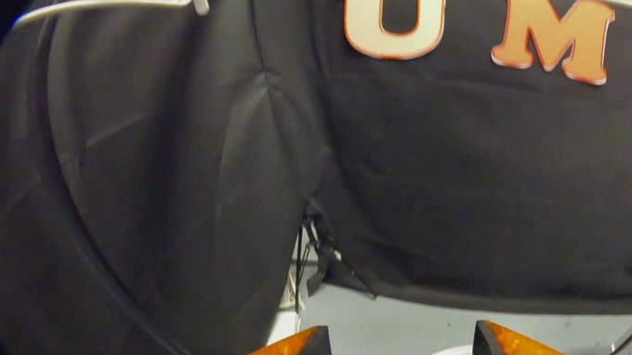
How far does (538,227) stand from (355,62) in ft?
3.014

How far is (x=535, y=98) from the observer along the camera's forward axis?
2.204 ft

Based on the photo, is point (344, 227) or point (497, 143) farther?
point (344, 227)

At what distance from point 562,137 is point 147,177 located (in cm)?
119.6

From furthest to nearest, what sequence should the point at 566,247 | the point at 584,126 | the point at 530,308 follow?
the point at 530,308 > the point at 566,247 > the point at 584,126

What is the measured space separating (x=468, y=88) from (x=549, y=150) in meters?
0.345

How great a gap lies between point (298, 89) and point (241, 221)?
20.71 inches

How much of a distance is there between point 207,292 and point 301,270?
0.507 meters

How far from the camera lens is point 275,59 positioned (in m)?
0.918

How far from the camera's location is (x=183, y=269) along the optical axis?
2.568 feet

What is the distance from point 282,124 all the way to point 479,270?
1011 millimetres

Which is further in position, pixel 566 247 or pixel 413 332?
pixel 413 332

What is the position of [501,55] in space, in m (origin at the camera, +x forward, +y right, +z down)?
(0.666, 0.496, -0.421)

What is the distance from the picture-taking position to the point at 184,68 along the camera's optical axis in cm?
73.3

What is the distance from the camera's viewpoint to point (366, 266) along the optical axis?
1249 millimetres

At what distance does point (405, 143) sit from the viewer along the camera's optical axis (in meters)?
0.928

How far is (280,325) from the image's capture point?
43.20 inches

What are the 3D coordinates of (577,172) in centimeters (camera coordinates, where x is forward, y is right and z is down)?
(68.7, 83.1, -4.0)

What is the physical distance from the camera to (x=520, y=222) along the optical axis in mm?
861

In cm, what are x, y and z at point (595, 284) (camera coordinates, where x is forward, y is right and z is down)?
(79.2, 120.1, 53.9)

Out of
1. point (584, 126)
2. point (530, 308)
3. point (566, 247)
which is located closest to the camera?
point (584, 126)

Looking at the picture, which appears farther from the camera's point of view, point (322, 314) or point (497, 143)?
point (322, 314)

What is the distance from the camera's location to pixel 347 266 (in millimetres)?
1271
